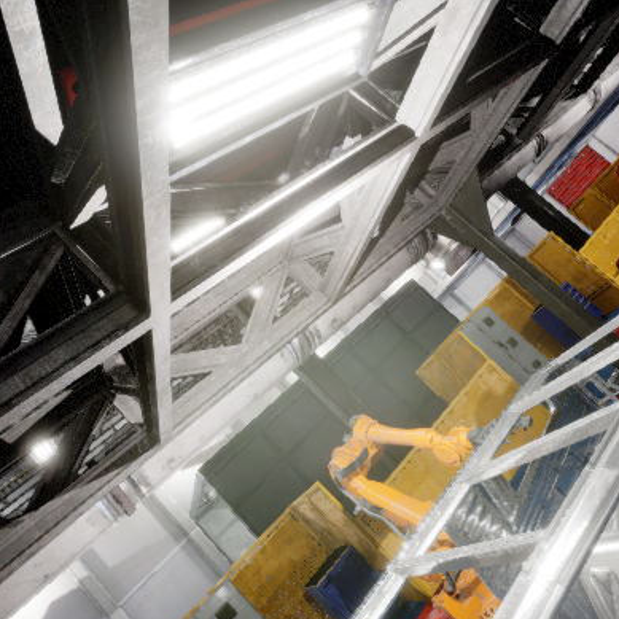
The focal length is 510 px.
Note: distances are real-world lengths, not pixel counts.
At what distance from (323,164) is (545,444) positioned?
5.96 feet

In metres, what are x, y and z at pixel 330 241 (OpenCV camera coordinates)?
(0.18, -0.58, 4.41)

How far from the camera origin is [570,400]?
3554 mm

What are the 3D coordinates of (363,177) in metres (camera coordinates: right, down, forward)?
(0.31, -0.75, 2.93)

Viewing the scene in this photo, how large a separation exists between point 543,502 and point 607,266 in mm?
10025

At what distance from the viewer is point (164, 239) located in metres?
1.81

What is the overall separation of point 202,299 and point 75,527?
6.65 feet

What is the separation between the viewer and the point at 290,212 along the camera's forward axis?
269 centimetres

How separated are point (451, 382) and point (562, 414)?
720 cm

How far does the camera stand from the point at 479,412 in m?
8.73

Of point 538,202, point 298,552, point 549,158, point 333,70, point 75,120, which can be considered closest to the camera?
point 75,120

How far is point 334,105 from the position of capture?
3.22 m

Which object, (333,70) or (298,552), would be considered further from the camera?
(298,552)

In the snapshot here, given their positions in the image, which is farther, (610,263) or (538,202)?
(538,202)

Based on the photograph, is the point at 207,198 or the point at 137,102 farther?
the point at 207,198

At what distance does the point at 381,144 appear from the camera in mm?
3131

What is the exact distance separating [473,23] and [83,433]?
3646 millimetres

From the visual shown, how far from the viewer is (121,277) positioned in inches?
84.2

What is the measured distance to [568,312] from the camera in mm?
5412

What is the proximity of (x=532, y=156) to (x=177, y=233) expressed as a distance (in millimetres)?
6189

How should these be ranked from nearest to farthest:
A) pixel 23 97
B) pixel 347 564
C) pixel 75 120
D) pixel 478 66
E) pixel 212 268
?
pixel 75 120
pixel 23 97
pixel 212 268
pixel 478 66
pixel 347 564

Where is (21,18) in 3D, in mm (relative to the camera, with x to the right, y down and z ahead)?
(-850, -856, 1553)

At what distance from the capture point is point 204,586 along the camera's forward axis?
20.5 m
